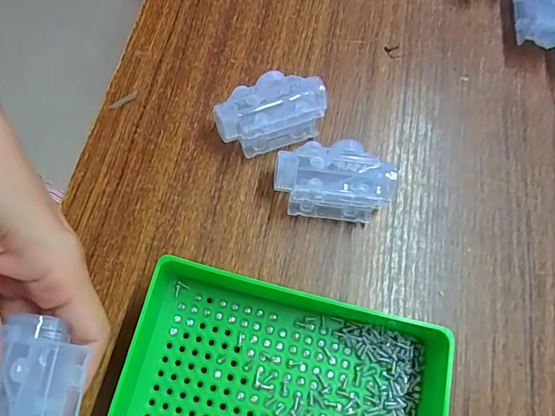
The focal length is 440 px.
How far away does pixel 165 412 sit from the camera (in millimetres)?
217

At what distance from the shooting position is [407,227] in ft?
0.90

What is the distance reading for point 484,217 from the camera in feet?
0.93

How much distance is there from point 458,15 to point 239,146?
0.657 feet

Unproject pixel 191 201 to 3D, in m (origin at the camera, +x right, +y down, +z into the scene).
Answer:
(-0.054, -0.004, 0.268)

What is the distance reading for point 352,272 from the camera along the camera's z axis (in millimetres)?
264

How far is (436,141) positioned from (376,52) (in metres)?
0.08

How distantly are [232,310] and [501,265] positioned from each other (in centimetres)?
16.3

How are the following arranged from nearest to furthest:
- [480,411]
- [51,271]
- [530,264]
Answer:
[51,271] < [480,411] < [530,264]

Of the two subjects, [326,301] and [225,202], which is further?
[225,202]

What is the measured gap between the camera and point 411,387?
22.9 centimetres

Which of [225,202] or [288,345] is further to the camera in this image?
[225,202]

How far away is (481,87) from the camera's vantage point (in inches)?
12.42

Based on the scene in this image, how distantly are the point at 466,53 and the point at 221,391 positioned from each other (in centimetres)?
28.2

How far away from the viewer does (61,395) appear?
0.566 ft

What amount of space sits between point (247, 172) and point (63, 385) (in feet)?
0.52

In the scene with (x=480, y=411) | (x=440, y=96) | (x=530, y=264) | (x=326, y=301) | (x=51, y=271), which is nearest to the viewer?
(x=51, y=271)

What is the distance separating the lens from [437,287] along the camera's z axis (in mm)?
265

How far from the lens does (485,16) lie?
0.34 metres

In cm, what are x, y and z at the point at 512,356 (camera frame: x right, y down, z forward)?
(13.0, 8.2, 25.6)

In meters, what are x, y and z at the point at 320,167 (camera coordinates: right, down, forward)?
(0.024, -0.023, 0.256)

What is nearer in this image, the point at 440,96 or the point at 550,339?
the point at 550,339

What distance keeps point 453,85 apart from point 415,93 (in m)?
0.03
